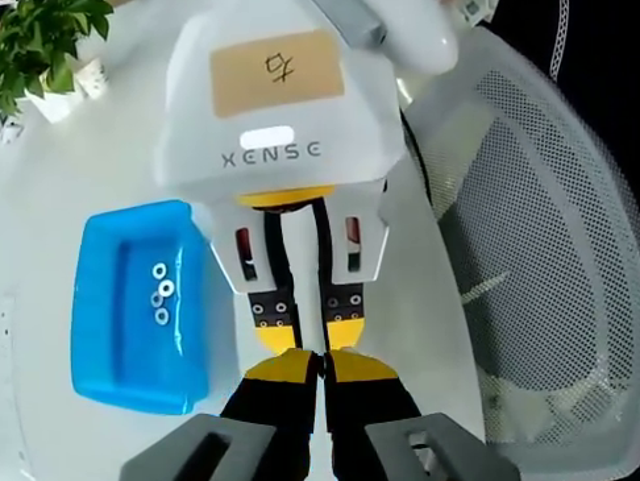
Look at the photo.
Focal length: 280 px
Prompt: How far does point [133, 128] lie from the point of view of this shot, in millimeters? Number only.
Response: 319

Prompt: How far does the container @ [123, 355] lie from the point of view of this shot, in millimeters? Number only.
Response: 198

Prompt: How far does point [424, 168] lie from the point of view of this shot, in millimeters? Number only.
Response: 304

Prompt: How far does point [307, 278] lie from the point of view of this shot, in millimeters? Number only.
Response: 237

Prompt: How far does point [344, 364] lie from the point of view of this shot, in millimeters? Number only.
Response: 98

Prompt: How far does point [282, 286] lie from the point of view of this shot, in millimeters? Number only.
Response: 138

